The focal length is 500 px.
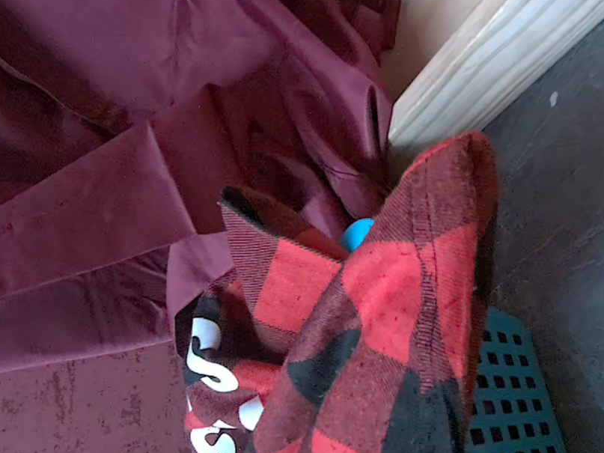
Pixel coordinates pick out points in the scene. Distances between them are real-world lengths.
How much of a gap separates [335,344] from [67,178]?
0.185 metres

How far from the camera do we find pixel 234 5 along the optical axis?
0.394 metres

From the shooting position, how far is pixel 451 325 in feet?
0.471

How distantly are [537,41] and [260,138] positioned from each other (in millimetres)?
182

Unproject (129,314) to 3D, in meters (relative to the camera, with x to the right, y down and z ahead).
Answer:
(-0.099, 0.053, 0.354)

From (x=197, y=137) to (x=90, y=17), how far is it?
0.459 ft

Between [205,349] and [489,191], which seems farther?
[205,349]

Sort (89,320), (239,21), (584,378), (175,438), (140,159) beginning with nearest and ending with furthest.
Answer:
1. (584,378)
2. (140,159)
3. (89,320)
4. (239,21)
5. (175,438)

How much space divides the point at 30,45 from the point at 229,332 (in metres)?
0.260

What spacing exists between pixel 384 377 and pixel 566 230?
0.136 metres

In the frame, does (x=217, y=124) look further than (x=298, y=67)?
No

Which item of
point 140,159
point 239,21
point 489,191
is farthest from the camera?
point 239,21

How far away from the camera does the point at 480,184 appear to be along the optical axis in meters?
0.145

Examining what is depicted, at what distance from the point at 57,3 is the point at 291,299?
0.281 m

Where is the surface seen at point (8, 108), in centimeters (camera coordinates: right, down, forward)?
(-17.1, -6.6, 38.5)

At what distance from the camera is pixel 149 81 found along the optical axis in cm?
41.6

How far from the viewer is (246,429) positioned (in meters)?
0.249

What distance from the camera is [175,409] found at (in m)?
0.843

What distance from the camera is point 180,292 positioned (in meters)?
0.340

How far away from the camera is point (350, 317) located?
18.1 cm

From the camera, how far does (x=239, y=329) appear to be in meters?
0.240

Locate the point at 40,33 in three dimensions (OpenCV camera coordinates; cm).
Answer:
(-15.9, -11.5, 40.4)
